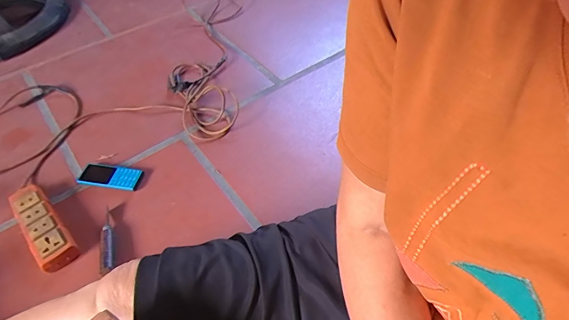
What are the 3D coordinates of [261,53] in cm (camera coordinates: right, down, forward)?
(-6.5, -30.6, 108.0)

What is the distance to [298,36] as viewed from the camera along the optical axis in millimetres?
1118

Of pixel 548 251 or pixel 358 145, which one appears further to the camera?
pixel 358 145

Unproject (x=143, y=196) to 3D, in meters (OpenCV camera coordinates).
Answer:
(-0.287, 0.073, 0.766)

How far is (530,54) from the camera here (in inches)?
6.93

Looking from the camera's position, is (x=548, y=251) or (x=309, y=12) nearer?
(x=548, y=251)

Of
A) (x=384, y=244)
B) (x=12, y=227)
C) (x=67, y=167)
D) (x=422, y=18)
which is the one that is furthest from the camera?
(x=67, y=167)

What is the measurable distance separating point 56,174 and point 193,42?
1.933ft

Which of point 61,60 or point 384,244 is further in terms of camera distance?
point 61,60

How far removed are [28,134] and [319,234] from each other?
0.86 m

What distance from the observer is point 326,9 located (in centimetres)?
121.0

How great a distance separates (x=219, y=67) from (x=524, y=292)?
91.0 centimetres

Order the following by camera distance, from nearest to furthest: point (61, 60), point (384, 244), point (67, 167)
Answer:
1. point (384, 244)
2. point (67, 167)
3. point (61, 60)

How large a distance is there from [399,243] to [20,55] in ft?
3.98

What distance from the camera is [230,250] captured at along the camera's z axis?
0.48 metres

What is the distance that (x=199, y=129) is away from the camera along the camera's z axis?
2.882ft

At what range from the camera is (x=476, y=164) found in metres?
0.21

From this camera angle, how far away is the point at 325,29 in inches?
44.38

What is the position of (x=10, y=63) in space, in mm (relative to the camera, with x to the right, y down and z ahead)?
(-795, -278, 1093)

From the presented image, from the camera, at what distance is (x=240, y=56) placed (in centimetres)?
107.2

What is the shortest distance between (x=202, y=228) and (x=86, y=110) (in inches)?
18.57

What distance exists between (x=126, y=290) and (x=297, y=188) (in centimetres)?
38.5

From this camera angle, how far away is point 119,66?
108.9cm
